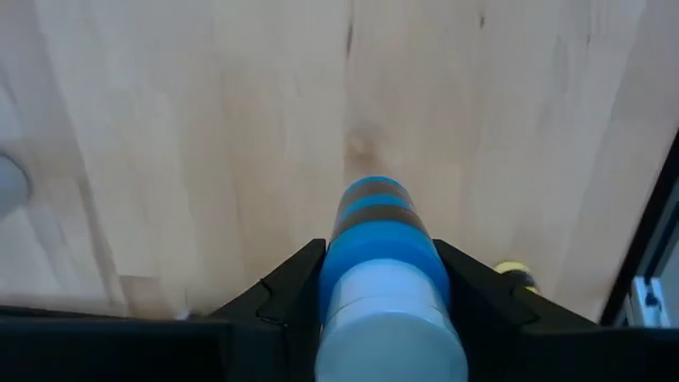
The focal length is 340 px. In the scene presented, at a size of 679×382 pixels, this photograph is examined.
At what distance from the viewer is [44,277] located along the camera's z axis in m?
0.370

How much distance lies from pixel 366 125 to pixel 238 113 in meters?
0.102

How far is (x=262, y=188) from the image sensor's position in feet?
0.966

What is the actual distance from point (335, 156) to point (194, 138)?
11.9 centimetres

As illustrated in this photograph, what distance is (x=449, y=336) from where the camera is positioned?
6.1 centimetres

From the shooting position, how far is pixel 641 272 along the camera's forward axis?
0.925ft

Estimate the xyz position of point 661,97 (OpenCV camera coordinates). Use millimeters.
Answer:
(217, -66, 231)

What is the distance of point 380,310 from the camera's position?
61mm

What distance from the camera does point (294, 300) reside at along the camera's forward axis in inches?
2.58

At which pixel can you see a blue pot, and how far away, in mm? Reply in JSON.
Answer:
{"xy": [388, 278], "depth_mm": 72}

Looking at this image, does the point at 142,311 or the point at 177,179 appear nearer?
the point at 177,179

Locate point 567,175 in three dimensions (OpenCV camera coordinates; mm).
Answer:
(171, -14, 260)

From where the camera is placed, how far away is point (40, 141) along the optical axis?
30.3cm

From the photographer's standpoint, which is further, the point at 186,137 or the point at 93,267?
the point at 93,267

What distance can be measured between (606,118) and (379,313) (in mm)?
265

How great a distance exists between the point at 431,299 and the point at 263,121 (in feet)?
0.757

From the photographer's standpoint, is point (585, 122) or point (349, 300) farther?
point (585, 122)

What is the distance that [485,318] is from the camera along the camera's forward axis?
68mm
